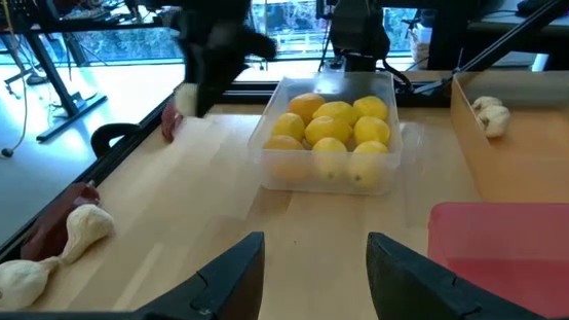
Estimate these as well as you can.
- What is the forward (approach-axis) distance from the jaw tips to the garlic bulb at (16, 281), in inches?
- 6.5 in
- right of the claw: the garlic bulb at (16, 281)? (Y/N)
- N
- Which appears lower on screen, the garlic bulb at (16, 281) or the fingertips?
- the garlic bulb at (16, 281)
